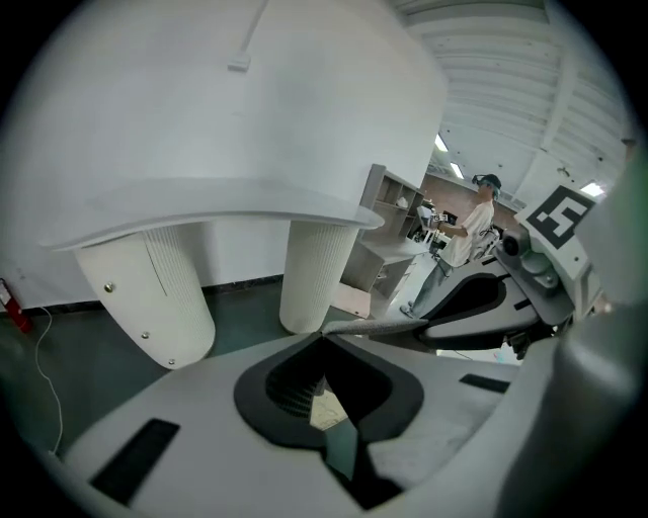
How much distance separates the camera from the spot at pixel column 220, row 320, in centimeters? 80 centimeters
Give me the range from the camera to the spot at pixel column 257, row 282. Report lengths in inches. 43 inches
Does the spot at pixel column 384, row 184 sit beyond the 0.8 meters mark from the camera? Yes
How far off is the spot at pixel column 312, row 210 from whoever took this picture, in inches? 16 inches
